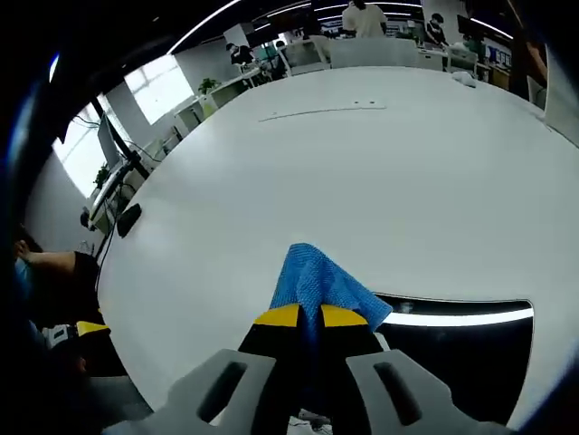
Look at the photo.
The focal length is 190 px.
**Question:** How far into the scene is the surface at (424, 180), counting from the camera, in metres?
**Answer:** 0.177 m

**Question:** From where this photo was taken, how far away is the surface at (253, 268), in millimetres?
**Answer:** 174 mm

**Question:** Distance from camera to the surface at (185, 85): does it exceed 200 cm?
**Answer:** Yes

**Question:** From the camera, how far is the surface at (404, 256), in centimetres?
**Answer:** 13.8 cm

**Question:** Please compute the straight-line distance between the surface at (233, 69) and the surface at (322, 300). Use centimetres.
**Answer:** 636.7 cm

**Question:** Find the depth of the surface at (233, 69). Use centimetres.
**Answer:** 408.8 cm

